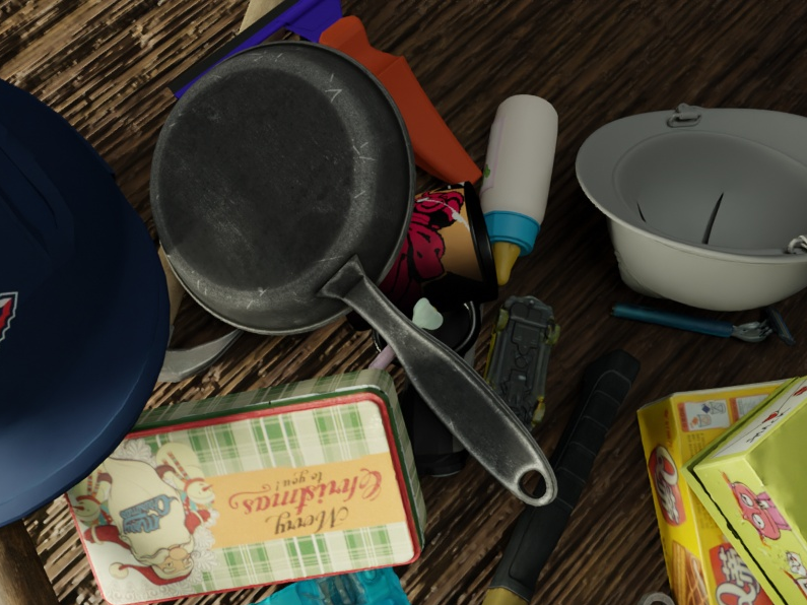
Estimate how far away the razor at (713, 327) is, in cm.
72.7
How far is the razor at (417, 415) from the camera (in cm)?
65.7
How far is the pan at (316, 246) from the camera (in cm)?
57.8
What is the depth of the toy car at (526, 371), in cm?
68.0
